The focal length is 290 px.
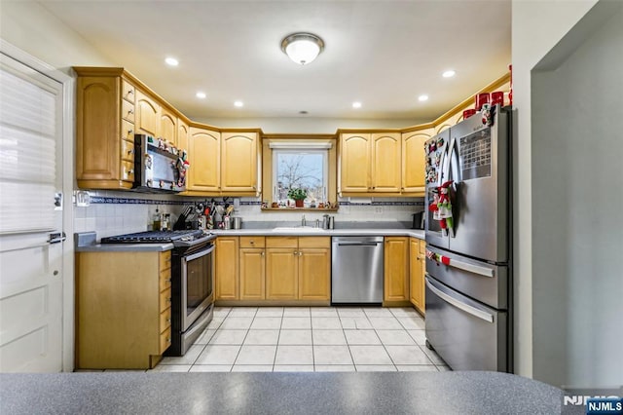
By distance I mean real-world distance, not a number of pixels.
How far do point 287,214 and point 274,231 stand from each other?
2.15 ft

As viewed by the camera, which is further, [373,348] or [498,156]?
[373,348]

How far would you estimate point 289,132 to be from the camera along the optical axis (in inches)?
163

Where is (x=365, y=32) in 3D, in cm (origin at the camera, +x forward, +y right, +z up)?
(222, 42, 135)

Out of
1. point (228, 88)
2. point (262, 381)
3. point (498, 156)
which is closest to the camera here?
point (262, 381)

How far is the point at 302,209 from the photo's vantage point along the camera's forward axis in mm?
4141

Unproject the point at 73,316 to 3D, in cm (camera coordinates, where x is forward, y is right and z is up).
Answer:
(215, -178, -81)

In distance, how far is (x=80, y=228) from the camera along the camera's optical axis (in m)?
2.21

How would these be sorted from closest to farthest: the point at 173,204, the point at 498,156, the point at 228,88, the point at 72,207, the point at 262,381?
the point at 262,381 → the point at 498,156 → the point at 72,207 → the point at 228,88 → the point at 173,204

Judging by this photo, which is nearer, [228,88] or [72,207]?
[72,207]

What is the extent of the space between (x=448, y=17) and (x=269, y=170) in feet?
9.20

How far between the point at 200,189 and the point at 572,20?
3558 mm

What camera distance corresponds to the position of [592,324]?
1.51m

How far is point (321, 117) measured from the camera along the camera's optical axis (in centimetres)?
416

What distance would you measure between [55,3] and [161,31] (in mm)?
627

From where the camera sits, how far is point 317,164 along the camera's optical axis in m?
4.26

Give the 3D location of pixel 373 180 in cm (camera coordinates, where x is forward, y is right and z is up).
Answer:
(386, 83, 36)

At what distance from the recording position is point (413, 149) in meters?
3.77

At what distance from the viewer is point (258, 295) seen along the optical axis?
3467mm

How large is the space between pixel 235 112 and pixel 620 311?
4062mm

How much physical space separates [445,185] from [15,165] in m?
2.77

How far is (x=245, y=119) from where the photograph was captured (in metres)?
4.17

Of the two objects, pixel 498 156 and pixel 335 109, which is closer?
pixel 498 156
